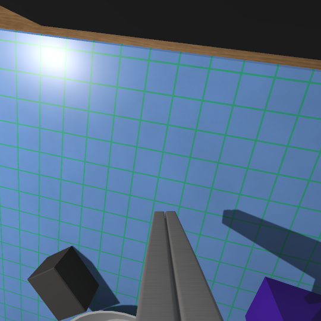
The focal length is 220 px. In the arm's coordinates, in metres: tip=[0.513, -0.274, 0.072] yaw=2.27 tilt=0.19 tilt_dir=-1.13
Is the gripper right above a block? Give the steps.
Block: pixel (64, 283)
Where the gripper would land: (171, 186)
Error right in the image ≈ -0.104 m
Error up in the image ≈ -0.098 m
Image right, in the arm's axes = (cos(yaw), sin(yaw)) = (cos(2.27), sin(2.27)) = (-0.644, 0.765)
Image up, in the arm's axes = (-sin(yaw), cos(yaw)) = (-0.765, -0.644)
Move = error right × image right + error up × image up = -0.104 × (-0.644, 0.765) + (-0.098) × (-0.765, -0.644) = (0.142, -0.016) m
Goal = tip + move = (0.513, -0.274) + (0.142, -0.016) = (0.655, -0.290) m
Distance to move = √(0.142² + (-0.016)²) = 0.143 m
Lined up (within 0.02 m)? 0.143 ≥ 0.02, so no
